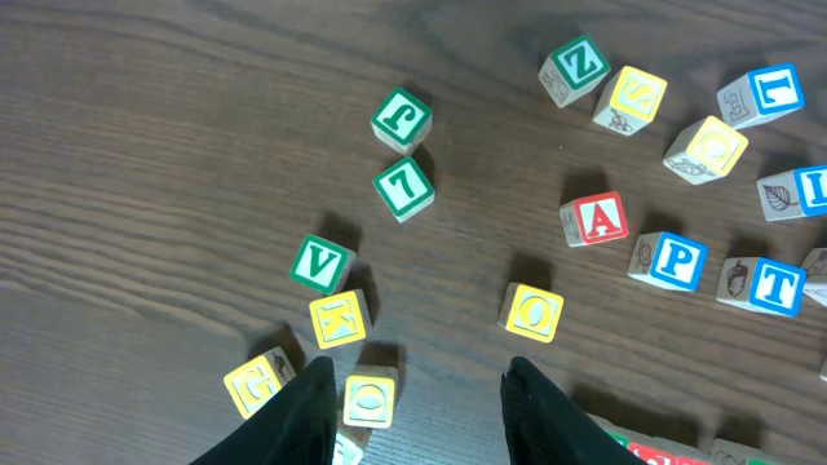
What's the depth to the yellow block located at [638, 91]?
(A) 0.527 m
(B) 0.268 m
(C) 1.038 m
(B)
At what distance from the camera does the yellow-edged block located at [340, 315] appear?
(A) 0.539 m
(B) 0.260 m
(B)
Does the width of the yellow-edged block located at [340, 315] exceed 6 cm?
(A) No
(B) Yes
(A)
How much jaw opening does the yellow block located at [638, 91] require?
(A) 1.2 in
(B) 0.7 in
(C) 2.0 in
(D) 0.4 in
(A)
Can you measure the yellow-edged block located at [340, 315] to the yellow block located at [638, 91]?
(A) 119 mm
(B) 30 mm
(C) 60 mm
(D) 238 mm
(D)
